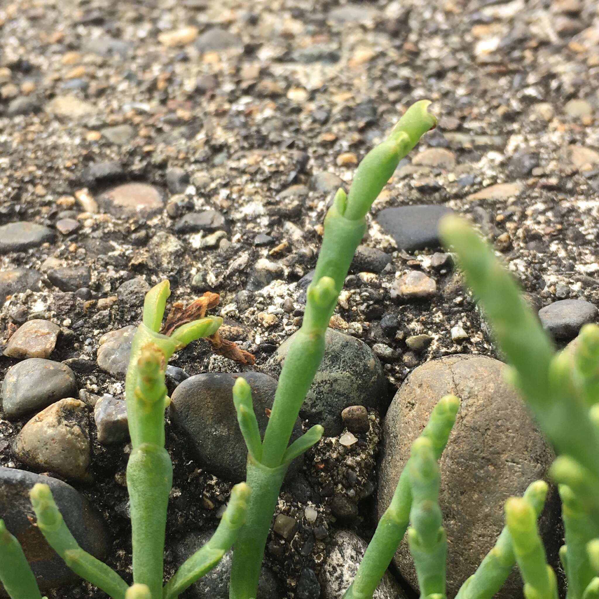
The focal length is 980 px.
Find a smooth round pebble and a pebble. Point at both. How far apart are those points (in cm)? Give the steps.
Smooth round pebble: at (339, 380), depth ≈ 14.5 cm
Pebble: at (220, 418), depth ≈ 13.7 cm
Gap across the image ≈ 1.8 cm
Depth gap = 14.5 - 13.7 = 0.8 cm
Total distance = sqrt(gap across the image^2 + depth gap^2) = sqrt(1.8^2 + 0.8^2) = 2.0 cm
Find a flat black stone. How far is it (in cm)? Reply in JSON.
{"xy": [413, 225], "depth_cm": 17.3}
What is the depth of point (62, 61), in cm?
22.4
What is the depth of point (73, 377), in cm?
14.4
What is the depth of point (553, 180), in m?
0.18
